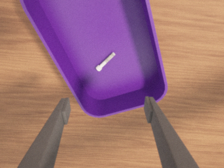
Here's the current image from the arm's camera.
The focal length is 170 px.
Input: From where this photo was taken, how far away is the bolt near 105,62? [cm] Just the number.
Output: 20.3
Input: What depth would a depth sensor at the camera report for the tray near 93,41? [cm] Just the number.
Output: 19.5
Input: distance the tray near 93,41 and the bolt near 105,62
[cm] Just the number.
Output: 2.7
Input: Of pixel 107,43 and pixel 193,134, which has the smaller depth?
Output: pixel 107,43
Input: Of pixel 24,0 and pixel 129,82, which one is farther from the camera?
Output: pixel 129,82
